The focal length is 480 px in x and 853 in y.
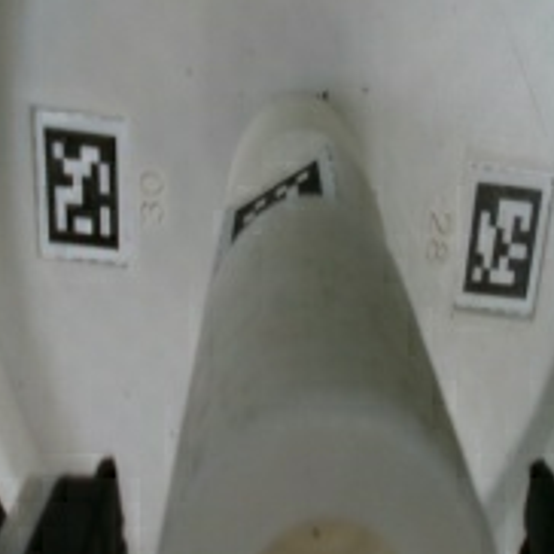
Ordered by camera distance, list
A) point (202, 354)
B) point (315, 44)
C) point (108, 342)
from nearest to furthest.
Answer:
point (202, 354)
point (315, 44)
point (108, 342)

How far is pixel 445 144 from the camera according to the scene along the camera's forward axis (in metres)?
0.142

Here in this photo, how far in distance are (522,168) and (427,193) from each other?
0.093 feet

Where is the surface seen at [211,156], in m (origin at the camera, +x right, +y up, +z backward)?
(-0.019, 0.020, -0.143)

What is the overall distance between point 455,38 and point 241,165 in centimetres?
6.4

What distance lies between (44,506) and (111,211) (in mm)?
81

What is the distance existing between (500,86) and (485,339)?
0.153 feet

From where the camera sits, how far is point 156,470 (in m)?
0.167

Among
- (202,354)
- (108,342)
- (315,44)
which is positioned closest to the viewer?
(202,354)

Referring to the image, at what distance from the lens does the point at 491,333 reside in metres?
0.156

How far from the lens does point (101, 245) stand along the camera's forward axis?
14.9 cm

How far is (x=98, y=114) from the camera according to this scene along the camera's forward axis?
0.140 meters

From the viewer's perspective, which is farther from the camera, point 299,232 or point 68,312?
point 68,312

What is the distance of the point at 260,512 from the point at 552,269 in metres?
0.132

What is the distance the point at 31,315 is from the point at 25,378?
0.013 m

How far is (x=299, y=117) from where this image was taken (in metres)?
0.133

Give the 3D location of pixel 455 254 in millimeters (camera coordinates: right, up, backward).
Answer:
(56, 4, -150)

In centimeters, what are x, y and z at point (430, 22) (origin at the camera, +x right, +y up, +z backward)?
(4.4, 4.1, -13.4)

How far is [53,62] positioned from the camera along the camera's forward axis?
13.7 centimetres

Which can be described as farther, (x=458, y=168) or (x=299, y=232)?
(x=458, y=168)

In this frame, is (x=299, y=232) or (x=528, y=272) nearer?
(x=299, y=232)

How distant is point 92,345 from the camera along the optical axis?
15.7 cm

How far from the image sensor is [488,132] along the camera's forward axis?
0.141m
